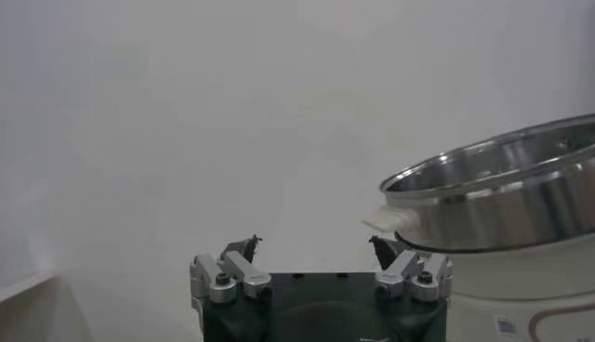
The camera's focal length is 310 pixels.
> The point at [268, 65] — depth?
About 64.3 cm.
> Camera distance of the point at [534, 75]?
About 70.0 cm.
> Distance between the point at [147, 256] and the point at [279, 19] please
About 57.6 cm.
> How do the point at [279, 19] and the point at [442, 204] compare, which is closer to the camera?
The point at [442, 204].
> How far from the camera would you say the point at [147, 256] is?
About 65.7 cm.
